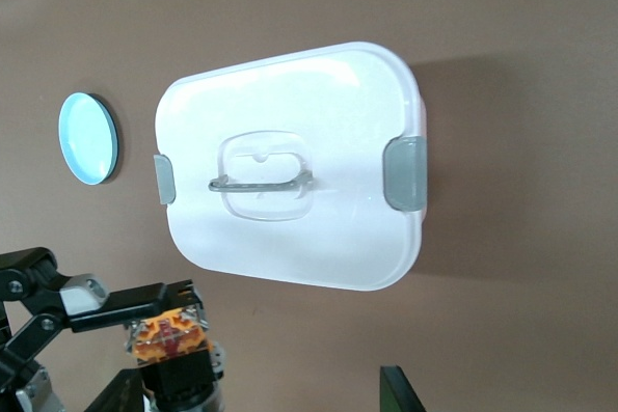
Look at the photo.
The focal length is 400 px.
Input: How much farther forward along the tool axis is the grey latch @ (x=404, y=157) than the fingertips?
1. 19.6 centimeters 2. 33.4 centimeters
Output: 1
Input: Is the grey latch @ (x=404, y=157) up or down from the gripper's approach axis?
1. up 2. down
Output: 1
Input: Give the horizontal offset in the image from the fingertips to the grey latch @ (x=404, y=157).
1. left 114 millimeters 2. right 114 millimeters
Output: 2
